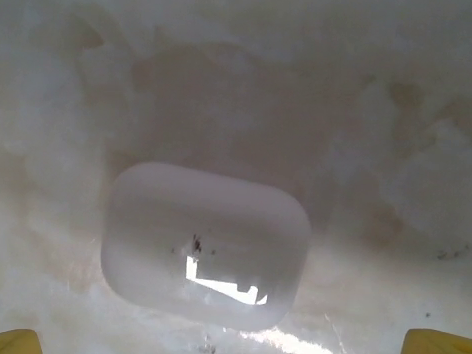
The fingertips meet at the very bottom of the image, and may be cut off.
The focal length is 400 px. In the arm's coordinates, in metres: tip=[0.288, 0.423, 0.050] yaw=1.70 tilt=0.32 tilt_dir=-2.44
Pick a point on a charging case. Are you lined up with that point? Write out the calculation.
Charging case: at (204, 246)
Where the gripper would land: (234, 308)
Error right in the image: about -0.007 m
Error up in the image: about 0.020 m
Image right, in the arm's axes = (cos(yaw), sin(yaw)) = (cos(1.70), sin(1.70)) = (-0.129, 0.992)
Image up, in the arm's axes = (-sin(yaw), cos(yaw)) = (-0.992, -0.129)
Move = error right * image right + error up * image up = -0.007 * (-0.129, 0.992) + 0.020 * (-0.992, -0.129) = (-0.019, -0.010) m
Target = tip + move = (0.288, 0.423) + (-0.019, -0.010) = (0.269, 0.413) m
Length of the move = sqrt((-0.019)^2 + (-0.010)^2) = 0.021 m
Lined up (within 0.02 m)? 0.021 >= 0.02, so no
